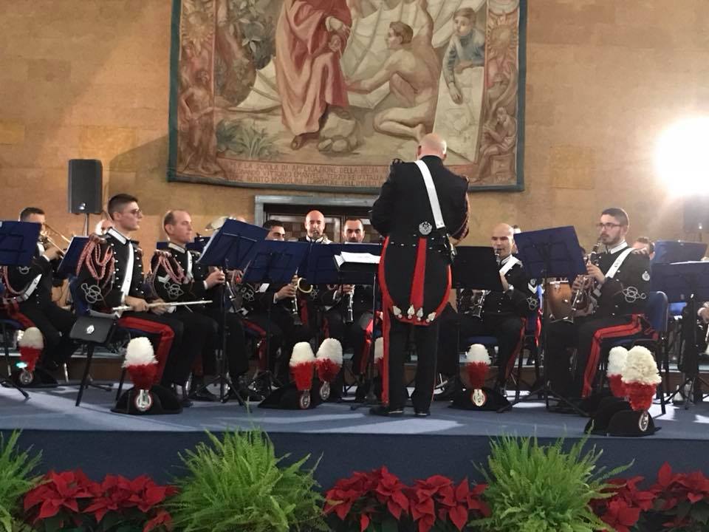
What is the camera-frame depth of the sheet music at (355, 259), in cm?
543.8
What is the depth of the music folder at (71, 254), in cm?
571.9
